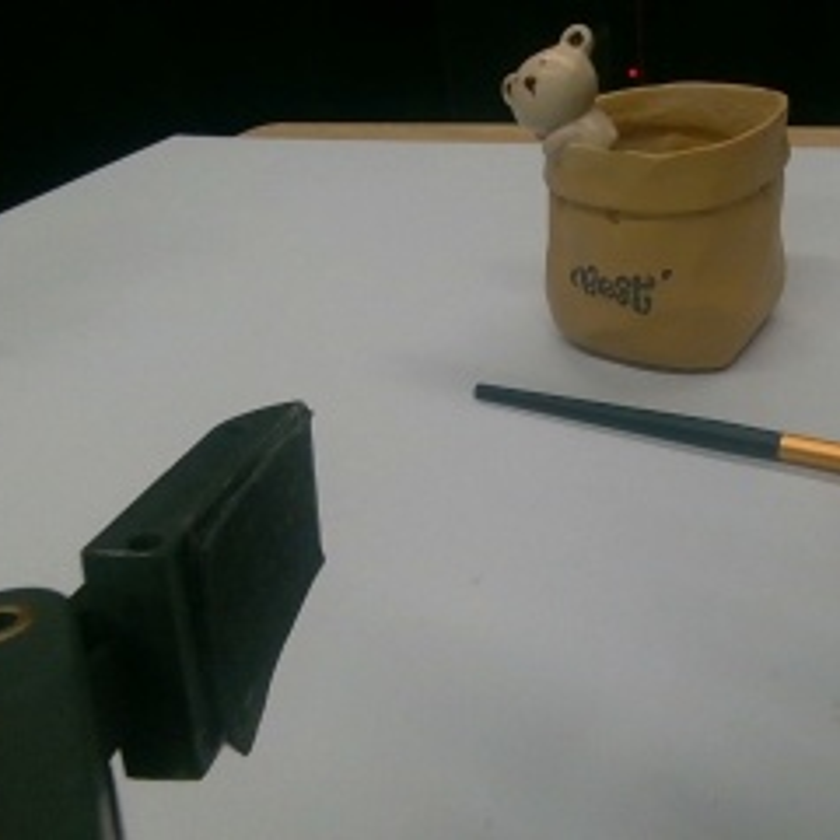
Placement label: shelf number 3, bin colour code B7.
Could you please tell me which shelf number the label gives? Shelf number 3
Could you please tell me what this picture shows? It shows a tan sack-shaped pot with a white bear on its rim and a dark stick with a gold-coloured section, on a pale table, with a dark gripper finger in the foreground.
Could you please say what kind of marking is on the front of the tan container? Dark, stylised lettering
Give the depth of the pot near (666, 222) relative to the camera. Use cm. 22.6
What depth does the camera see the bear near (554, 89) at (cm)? 22.6
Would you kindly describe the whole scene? A pale tabletop stands against a very dark background with a small red light. A tan pot shaped like a folded sack, with a small white bear on its rim, sits at the upper right, and a slim dark stick with a gold-coloured part lies in front of it. Part of a dark gripper reaches in from the lower left.
